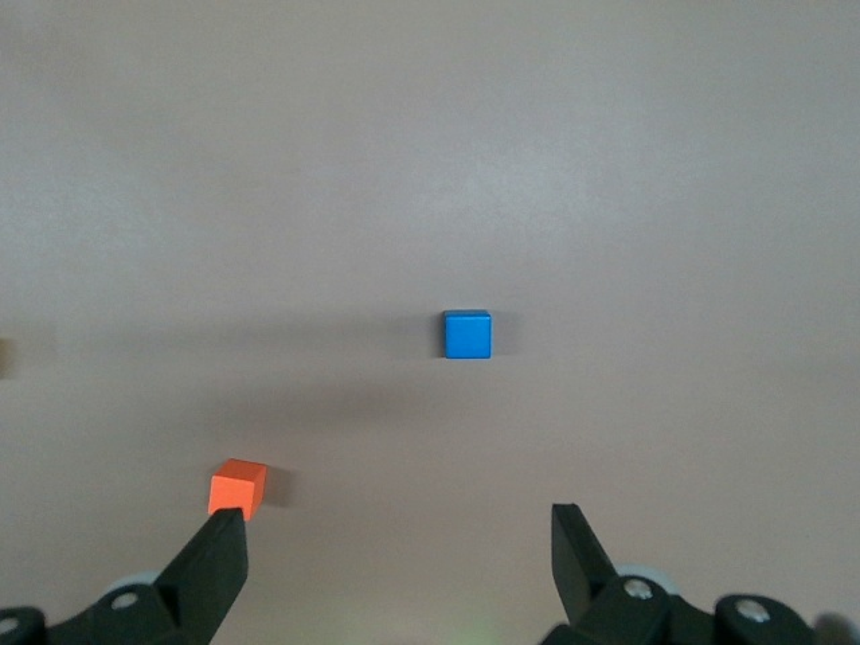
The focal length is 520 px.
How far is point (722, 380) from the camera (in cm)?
62.7
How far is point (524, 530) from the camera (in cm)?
65.7
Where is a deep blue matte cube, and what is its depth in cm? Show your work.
Location: (468, 335)
Edge pixels: (444, 335), (492, 335)
Size in the image = 492 − 444 = 48 px
Real size ≈ 5.3 cm
Distance from the camera = focal length × real size / size in the image = 520 × 5.3 / 48 = 57.4 cm
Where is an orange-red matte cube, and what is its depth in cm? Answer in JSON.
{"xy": [238, 485], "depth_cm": 59.7}
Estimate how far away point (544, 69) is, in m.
0.572
